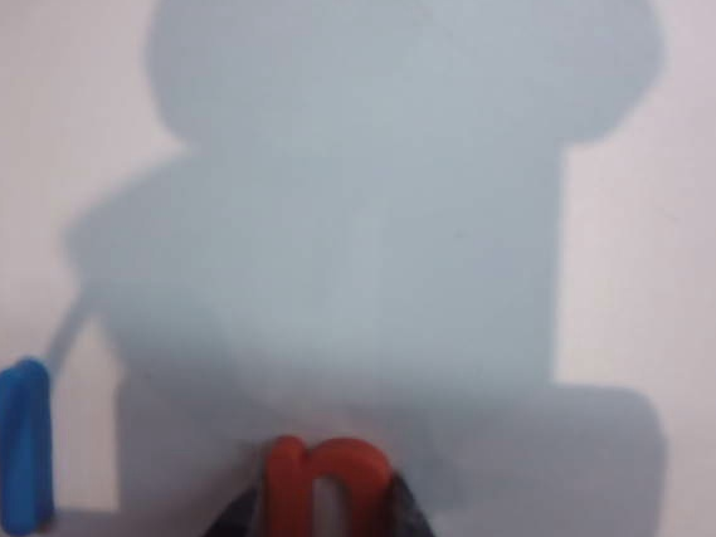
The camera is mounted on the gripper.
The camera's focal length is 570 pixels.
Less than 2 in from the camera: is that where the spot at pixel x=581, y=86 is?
no
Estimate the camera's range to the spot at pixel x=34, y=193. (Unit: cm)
9.5 cm
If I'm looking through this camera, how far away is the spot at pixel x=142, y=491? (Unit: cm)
10.0 cm
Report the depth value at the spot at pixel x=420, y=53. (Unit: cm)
8.4 cm
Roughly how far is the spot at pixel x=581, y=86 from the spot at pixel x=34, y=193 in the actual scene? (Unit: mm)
87 mm
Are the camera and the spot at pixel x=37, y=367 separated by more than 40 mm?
yes
